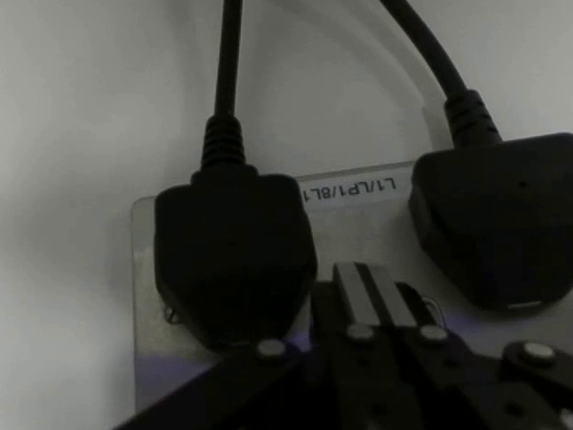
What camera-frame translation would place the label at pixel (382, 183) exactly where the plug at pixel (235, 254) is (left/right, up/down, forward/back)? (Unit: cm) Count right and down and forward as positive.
[-4.9, 2.2, -3.6]
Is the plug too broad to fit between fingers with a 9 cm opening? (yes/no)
No
